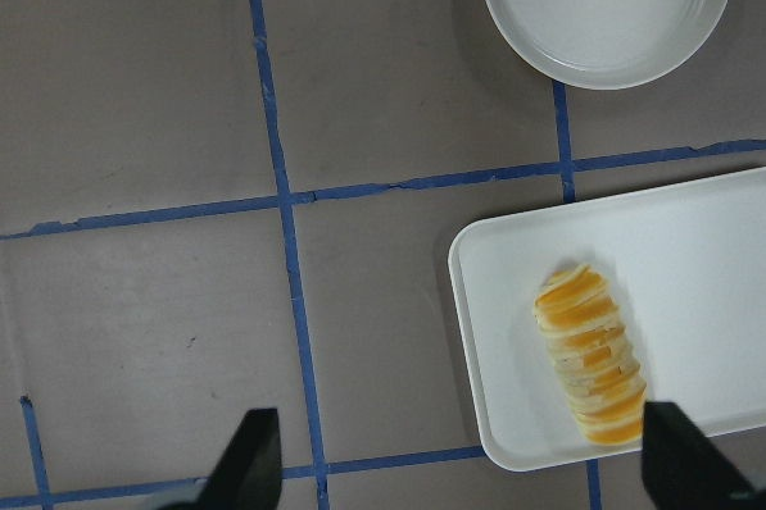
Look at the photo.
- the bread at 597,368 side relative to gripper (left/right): right
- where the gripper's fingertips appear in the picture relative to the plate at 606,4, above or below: below
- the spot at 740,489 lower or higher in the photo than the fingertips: lower
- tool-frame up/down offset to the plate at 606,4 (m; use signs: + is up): +0.189
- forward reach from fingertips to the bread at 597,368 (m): 0.300
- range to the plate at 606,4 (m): 0.481
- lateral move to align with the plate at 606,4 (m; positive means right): +0.143
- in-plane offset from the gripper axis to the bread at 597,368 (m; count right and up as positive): (+0.132, -0.101)
